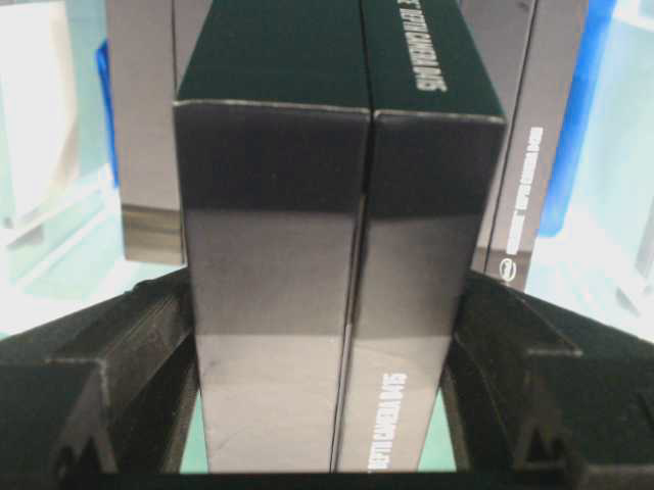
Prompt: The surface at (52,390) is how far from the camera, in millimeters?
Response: About 85 millimeters

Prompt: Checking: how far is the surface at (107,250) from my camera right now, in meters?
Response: About 0.382 meters

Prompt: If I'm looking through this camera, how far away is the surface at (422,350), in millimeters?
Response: About 136 millimeters

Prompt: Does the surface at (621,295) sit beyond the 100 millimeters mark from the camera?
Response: Yes

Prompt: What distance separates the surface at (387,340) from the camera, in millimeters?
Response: About 135 millimeters

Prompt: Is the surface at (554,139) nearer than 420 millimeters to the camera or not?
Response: Yes

